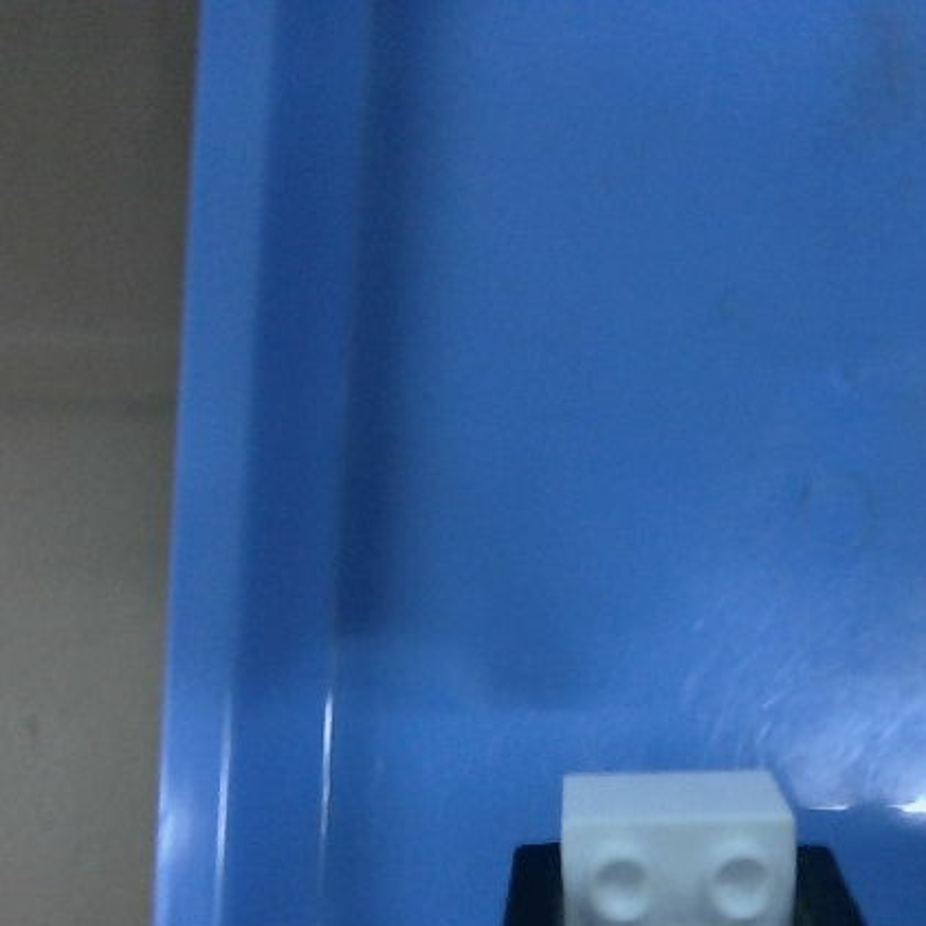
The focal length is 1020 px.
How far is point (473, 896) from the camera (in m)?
0.234
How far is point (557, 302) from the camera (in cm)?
22.6
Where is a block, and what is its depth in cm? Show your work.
Position in the image: (678, 858)
Edge pixels: (564, 907), (790, 907)
Apparent size = 790 − 564 = 226 px
Actual size ≈ 3.1 cm
Depth = focal length × actual size ÷ apparent size = 1020 × 3.1 ÷ 226 = 14.0 cm
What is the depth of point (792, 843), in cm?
14.2
